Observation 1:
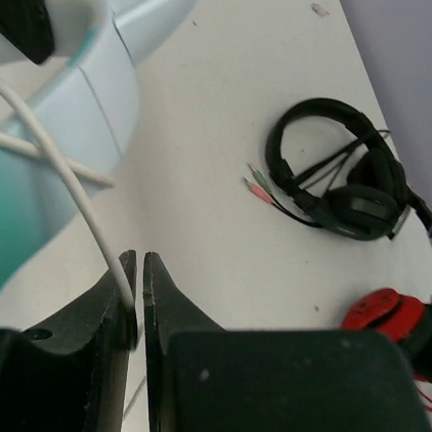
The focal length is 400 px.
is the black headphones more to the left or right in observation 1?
right
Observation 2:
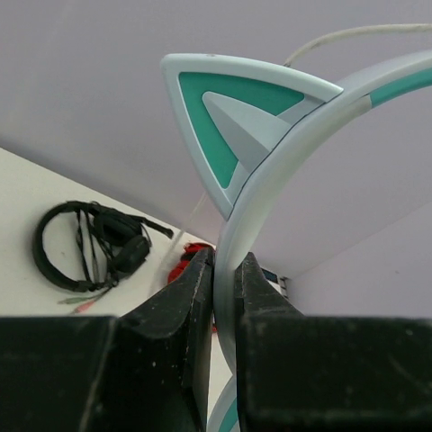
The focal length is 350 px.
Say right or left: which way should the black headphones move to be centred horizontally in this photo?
right
